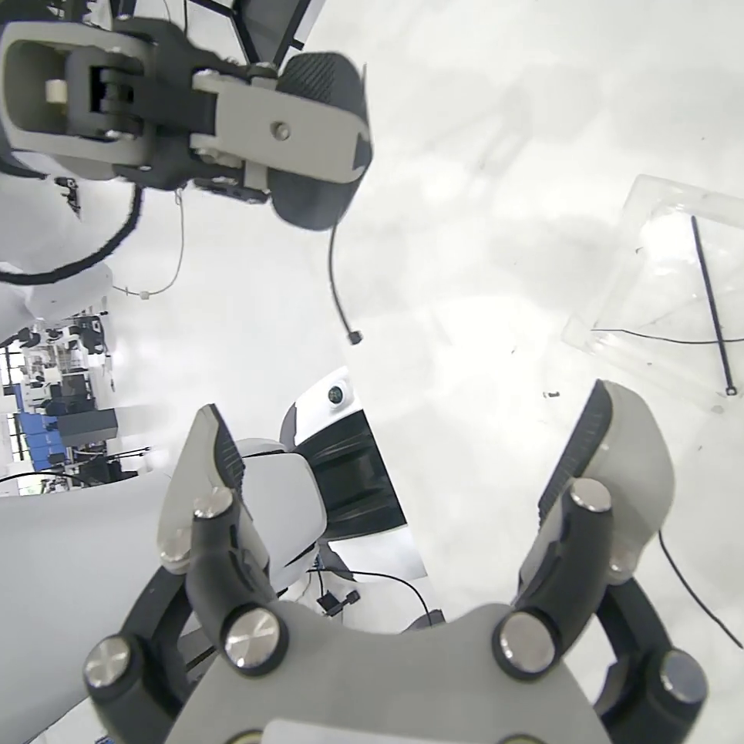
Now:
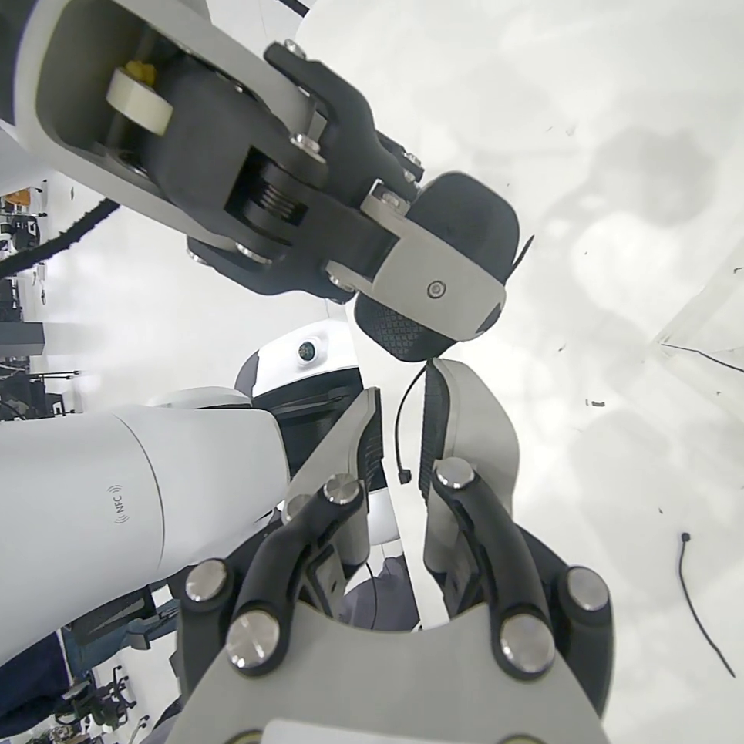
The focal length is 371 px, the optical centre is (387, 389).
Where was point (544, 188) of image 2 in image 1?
[469, 217]
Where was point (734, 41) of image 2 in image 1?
[592, 54]
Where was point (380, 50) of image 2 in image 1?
hidden
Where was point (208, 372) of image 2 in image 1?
[259, 430]
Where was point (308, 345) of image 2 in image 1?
[336, 389]
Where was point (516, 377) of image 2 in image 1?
[481, 383]
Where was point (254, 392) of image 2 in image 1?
[296, 440]
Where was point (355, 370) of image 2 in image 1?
hidden
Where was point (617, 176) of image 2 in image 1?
[522, 195]
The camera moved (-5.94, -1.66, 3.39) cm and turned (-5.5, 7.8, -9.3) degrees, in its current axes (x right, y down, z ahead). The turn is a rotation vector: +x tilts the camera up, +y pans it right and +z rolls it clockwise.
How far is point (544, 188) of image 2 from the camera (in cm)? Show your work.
Same point in image 1: (469, 217)
Lens distortion: small
With the camera's turn undone = (469, 217) rotated by (5.5, -7.8, 9.3) degrees = (450, 189)
Shift in x = 450 - 544 = -94 px
Pixels from centre = 450 - 387 = 63 px
Depth = (focal length * move right - pixels from centre * move ahead) / shift = (371 * (-5.94) - 63 * 3.39) / (-94) = (-2203.74 - 213.57) / (-94) = -2417.31 / (-94) = 25.7 cm
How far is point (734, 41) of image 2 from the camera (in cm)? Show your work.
Same point in image 1: (592, 54)
Lens distortion: too large to triangulate
Depth by eye ~ 18.3 cm
